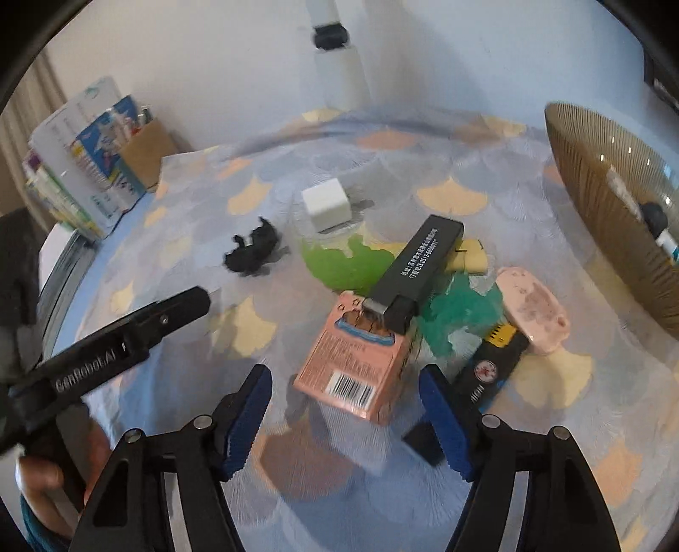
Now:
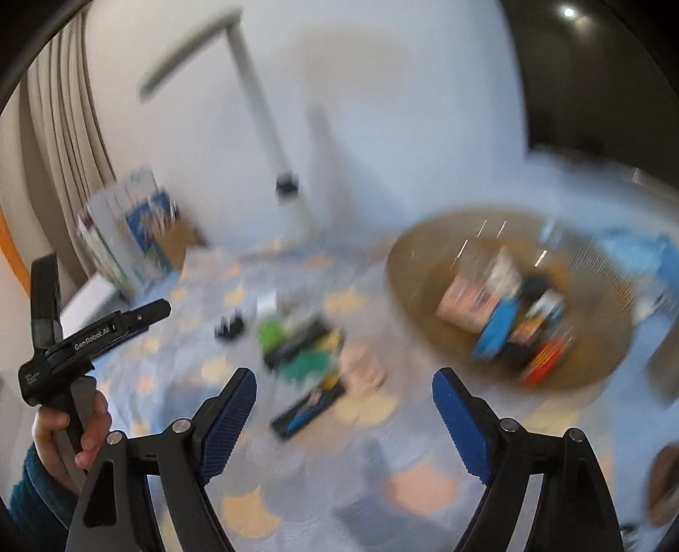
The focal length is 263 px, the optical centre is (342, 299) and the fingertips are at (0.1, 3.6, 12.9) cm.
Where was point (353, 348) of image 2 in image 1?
[513, 274]
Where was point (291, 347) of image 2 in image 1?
[424, 284]
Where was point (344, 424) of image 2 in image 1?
[537, 405]
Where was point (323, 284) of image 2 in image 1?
[408, 168]
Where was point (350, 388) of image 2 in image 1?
[532, 341]
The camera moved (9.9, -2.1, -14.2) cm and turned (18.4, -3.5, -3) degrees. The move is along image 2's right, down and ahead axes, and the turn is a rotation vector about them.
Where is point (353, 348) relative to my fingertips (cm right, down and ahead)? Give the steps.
In image 1: (513, 274)
Lens distortion: too large to triangulate
Depth by eye ≈ 27.0 cm
Right of the camera = (x − centre x) × depth ÷ focal length = (353 − 342) × 27.0 ÷ 263 = 1.1 cm
Down from the camera = (y − centre y) × depth ÷ focal length = (348 − 299) × 27.0 ÷ 263 = 5.0 cm
Offset = (right, down, depth) − fingertips = (1.1, 5.0, 27.0) − (0.1, 3.6, 12.9) = (1.0, 1.4, 14.1) cm
Between the fingers? no
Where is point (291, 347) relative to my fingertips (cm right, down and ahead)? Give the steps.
In image 1: (424, 284)
Lens distortion: small
Without the rotation = (424, 284) rotated by (-18.4, 3.5, 3) degrees = (444, 376)
Shift in x = 444 − 291 = 153 px
Pixels from centre = 444 − 342 = 102 px
Depth = (focal length × move right − pixels from centre × move ahead) ÷ shift = (263 × 9.9 − 102 × (-14.2)) ÷ 153 = (2603.7 − (-1448.4)) ÷ 153 = 4052.1 ÷ 153 = 26.5 cm
Right of the camera ≈ -5.2 cm
Down from the camera ≈ 5.0 cm
Offset = (right, down, depth) − fingertips = (-5.2, 5.0, 26.5) − (0.1, 3.6, 12.9) = (-5.3, 1.4, 13.6) cm
Between the fingers? no
